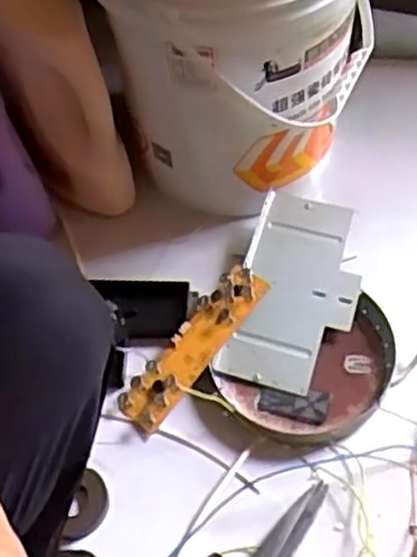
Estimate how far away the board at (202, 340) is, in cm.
84.6
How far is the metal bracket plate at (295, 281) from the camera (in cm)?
88.5
